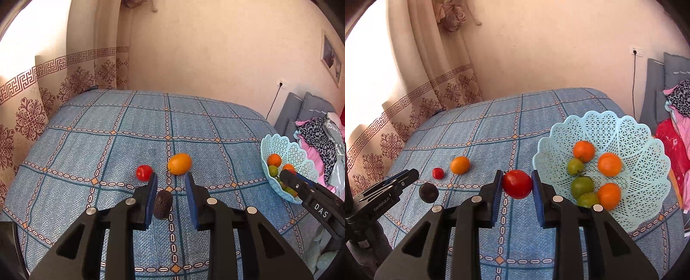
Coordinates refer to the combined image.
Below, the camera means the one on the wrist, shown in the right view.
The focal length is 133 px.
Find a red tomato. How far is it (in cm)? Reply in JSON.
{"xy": [517, 184], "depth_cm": 10.7}
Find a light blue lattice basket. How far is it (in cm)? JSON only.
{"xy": [625, 133], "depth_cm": 18.5}
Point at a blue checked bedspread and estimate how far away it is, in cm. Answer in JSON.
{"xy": [496, 120], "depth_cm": 38.9}
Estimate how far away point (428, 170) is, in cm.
28.9
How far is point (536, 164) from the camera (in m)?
0.178
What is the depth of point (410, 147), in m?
0.391
